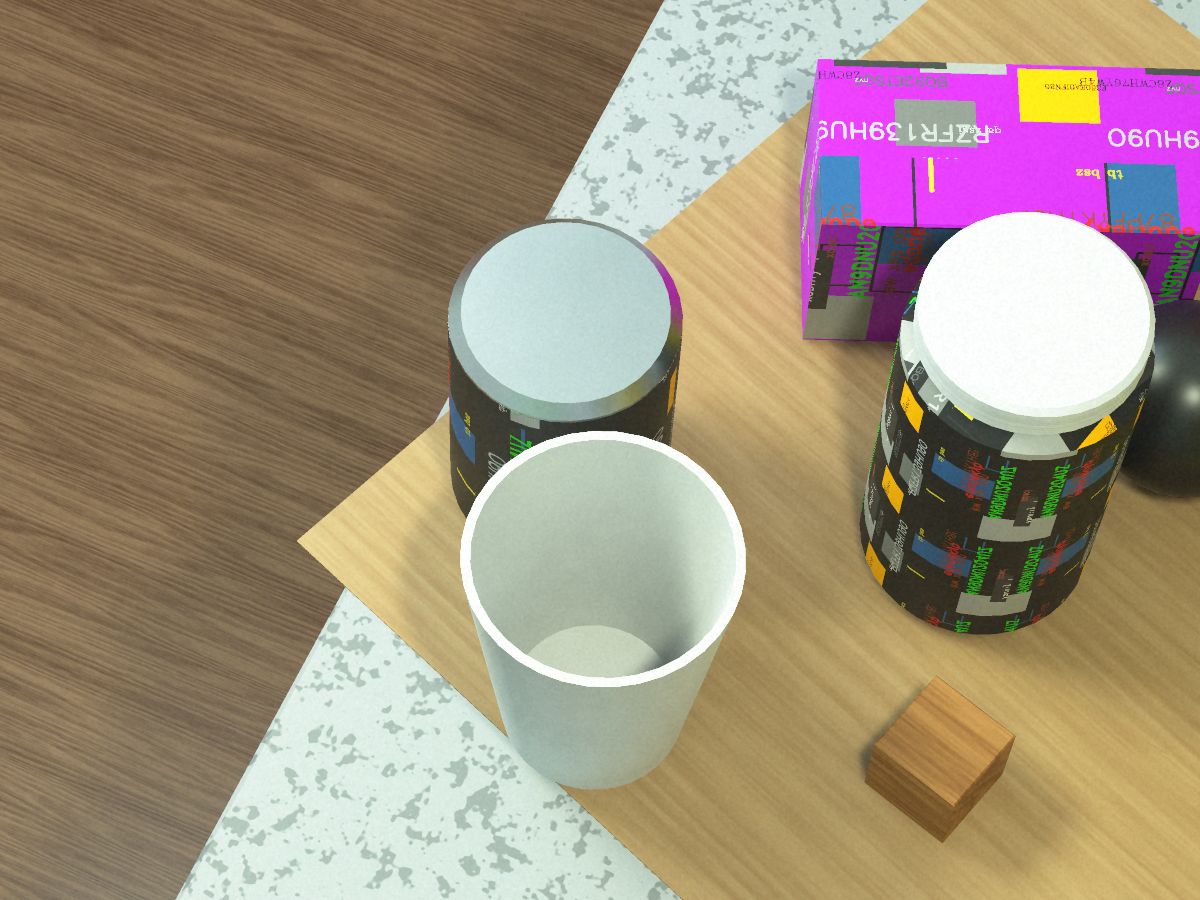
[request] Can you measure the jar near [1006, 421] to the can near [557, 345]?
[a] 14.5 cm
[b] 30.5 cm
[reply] [a] 14.5 cm
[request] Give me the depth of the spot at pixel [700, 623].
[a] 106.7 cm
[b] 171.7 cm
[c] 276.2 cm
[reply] [a] 106.7 cm
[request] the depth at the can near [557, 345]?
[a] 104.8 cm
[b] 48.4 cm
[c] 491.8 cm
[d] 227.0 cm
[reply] [a] 104.8 cm
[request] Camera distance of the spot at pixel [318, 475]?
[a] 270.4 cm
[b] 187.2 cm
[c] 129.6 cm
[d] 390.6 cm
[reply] [b] 187.2 cm
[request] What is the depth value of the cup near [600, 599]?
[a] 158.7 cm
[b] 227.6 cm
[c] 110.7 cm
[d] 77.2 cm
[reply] [c] 110.7 cm
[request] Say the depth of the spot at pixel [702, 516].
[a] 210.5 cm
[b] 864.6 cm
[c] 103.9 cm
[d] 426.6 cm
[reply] [c] 103.9 cm
